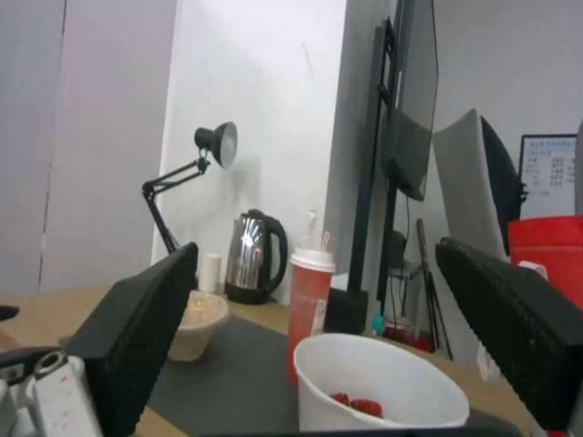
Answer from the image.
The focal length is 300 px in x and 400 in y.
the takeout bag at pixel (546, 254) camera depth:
32.1 cm
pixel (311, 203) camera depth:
104.5 cm
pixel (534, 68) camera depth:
247.4 cm
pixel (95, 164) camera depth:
123.6 cm
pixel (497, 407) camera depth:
62.6 cm
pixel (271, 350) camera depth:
69.2 cm
